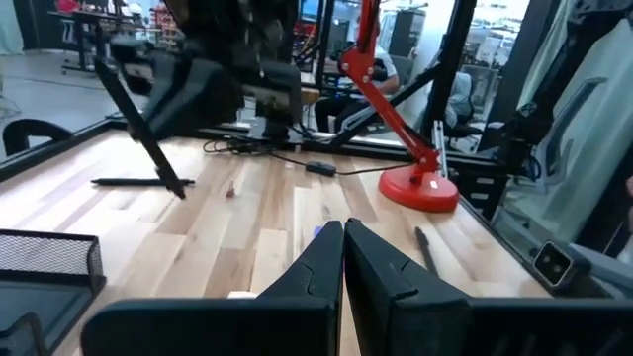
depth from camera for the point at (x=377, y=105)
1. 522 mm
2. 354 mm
1
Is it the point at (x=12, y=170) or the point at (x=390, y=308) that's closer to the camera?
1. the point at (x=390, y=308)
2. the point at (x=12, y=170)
1
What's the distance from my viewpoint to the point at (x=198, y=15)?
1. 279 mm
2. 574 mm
1
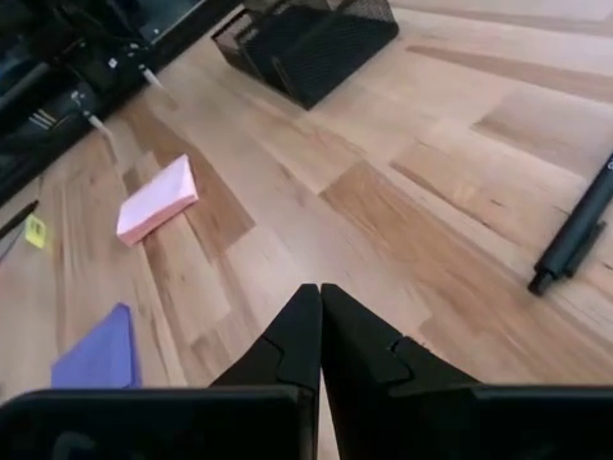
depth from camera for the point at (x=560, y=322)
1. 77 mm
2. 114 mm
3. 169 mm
3
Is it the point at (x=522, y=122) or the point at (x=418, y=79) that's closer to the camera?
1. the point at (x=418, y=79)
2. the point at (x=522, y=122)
2
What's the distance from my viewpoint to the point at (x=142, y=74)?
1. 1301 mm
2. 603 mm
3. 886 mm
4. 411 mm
2
